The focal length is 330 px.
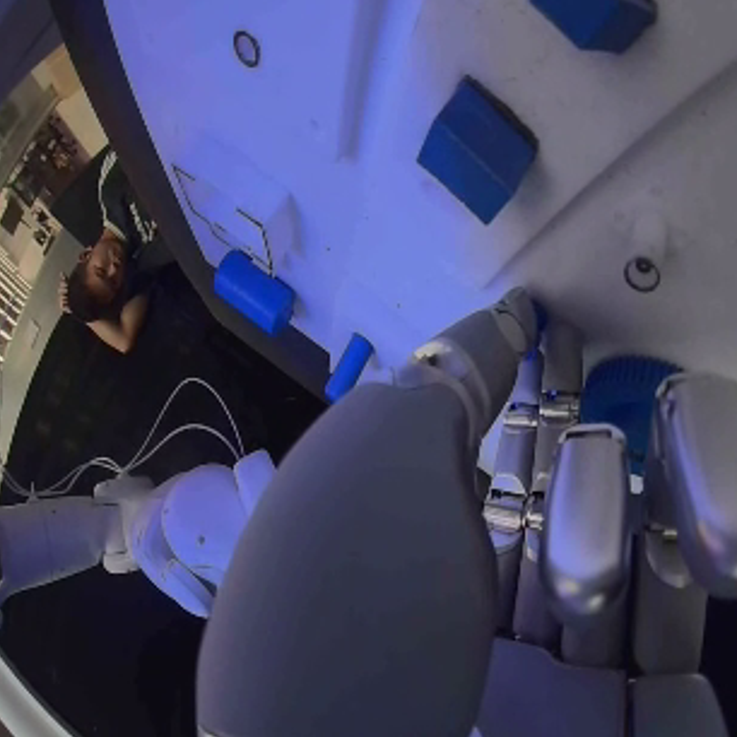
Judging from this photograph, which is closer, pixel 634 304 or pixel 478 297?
pixel 634 304

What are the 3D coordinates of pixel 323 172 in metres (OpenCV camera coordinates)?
(-0.020, -0.062, 0.127)

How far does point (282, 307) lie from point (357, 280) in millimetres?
92

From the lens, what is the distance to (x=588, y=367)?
0.11 metres

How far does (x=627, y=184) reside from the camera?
2.34 inches

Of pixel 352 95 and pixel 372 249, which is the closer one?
pixel 352 95

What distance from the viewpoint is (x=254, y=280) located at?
0.792ft

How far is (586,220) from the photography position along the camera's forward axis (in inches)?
2.91

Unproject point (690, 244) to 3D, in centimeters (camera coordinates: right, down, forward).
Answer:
(7.7, -3.0, 5.6)

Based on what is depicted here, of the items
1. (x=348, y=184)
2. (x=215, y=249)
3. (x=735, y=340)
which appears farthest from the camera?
(x=215, y=249)

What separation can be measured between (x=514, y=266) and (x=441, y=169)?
0.160 ft

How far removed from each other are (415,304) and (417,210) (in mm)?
51

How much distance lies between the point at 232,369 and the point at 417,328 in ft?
3.28

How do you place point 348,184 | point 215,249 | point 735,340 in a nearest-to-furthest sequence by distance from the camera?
point 735,340
point 348,184
point 215,249

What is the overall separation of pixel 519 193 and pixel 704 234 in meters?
0.05

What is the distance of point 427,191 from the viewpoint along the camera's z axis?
3.98 inches

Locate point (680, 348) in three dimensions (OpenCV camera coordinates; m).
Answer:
(0.100, -0.011, 0.077)

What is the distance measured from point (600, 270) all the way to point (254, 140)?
14.1cm

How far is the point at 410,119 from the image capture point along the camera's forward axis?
0.08 metres

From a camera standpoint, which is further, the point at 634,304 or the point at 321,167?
the point at 321,167

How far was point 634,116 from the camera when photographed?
46 millimetres

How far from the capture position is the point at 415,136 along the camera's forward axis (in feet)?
0.29

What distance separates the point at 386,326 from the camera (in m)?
0.19
